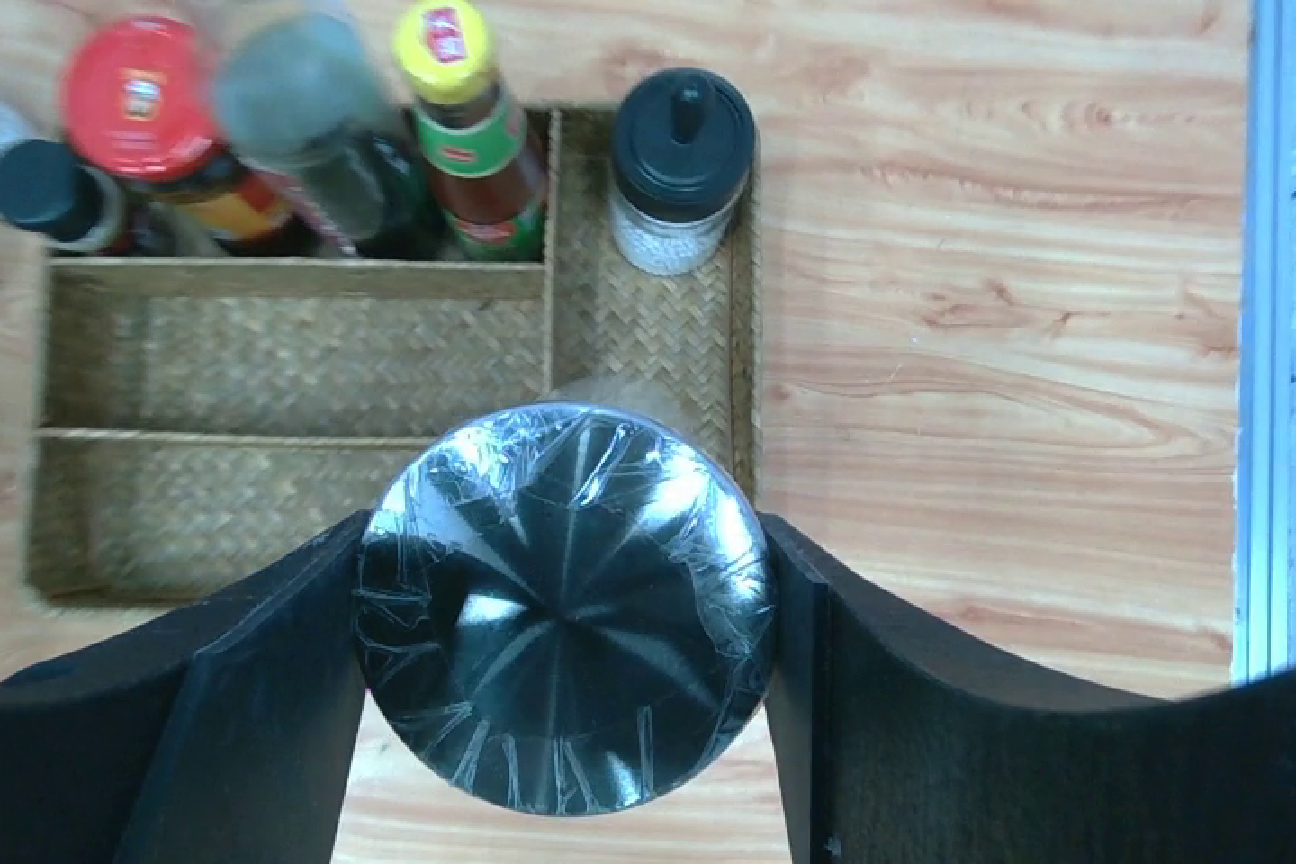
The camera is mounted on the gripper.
* **distance between the dark bottle located at <486, 166> and the tray located at <254, 382> (centimeters):** 20.9
* **the black cap located at <683, 130> physical width (centimeters):** 6.1
* **which nearer the tray vs the black cap located at <683, 130>:** black cap
